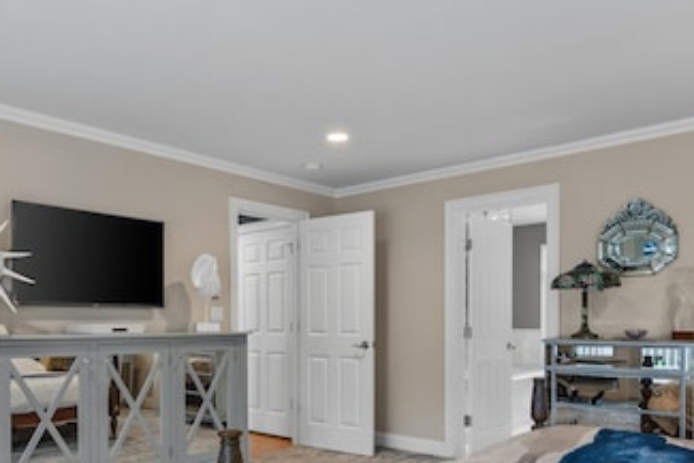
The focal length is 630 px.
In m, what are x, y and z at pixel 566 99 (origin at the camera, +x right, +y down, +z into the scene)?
(1.20, -0.71, 3.76)

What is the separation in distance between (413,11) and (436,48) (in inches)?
14.7

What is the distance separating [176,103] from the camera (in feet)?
11.8

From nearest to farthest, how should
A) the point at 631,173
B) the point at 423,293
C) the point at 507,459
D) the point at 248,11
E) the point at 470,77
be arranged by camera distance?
the point at 507,459 < the point at 248,11 < the point at 470,77 < the point at 631,173 < the point at 423,293

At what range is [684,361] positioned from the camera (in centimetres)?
375

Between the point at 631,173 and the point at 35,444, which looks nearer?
the point at 35,444

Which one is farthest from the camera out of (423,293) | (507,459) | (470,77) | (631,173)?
(423,293)

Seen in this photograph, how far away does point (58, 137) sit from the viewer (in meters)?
3.87

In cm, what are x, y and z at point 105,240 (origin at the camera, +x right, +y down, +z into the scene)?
(-157, 6, 394)

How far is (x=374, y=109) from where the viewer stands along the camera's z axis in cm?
381

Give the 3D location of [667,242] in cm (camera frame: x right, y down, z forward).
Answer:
(200, 10, 422)

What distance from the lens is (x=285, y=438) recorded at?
212 inches

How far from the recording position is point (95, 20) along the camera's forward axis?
8.62 feet

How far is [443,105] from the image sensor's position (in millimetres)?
3786

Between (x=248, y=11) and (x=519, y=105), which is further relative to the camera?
(x=519, y=105)

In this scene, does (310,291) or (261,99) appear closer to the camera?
(261,99)

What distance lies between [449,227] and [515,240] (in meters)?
2.52

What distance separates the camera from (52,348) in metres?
3.12

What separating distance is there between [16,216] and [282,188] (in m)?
2.36

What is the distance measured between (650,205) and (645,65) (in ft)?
4.19

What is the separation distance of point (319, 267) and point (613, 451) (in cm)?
361

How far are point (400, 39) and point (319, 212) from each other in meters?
2.98

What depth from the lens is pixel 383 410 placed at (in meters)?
5.36
